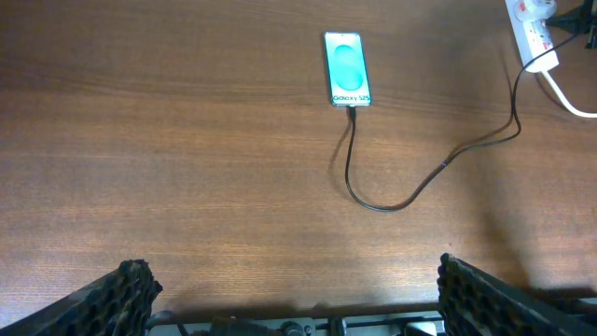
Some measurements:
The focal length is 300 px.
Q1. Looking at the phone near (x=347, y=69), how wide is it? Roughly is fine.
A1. 7 centimetres

